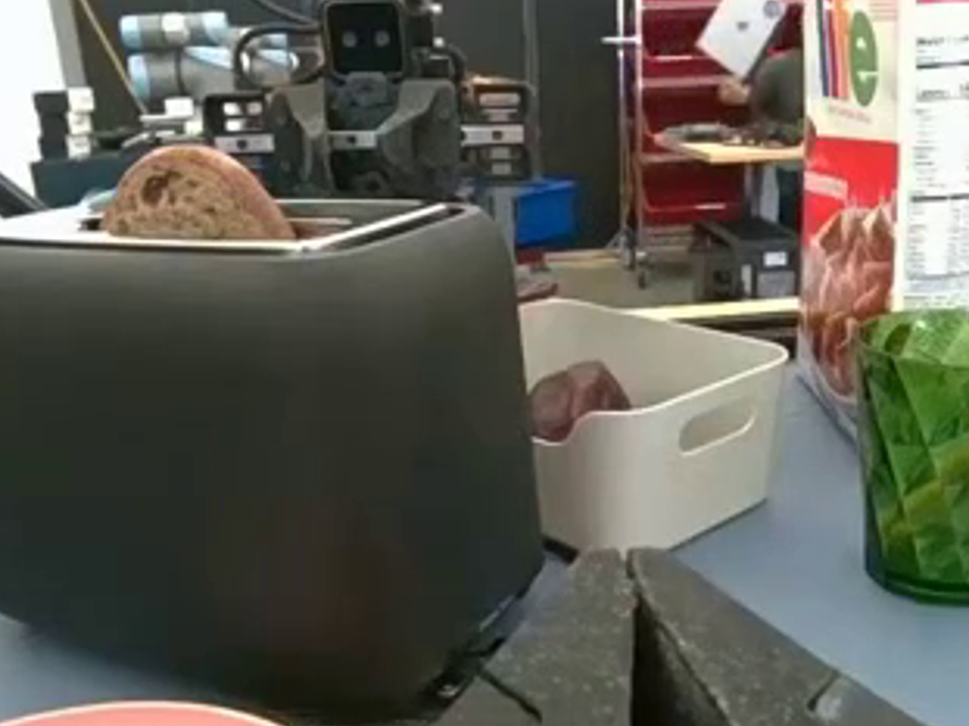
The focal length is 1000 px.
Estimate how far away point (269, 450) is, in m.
0.331
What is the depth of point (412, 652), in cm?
35.3
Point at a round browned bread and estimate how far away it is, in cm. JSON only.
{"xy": [188, 191], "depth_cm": 35.5}
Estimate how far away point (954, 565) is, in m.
0.420
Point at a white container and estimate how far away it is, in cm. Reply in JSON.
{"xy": [658, 472], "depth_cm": 46.0}
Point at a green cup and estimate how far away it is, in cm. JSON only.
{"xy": [964, 372], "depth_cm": 38.8}
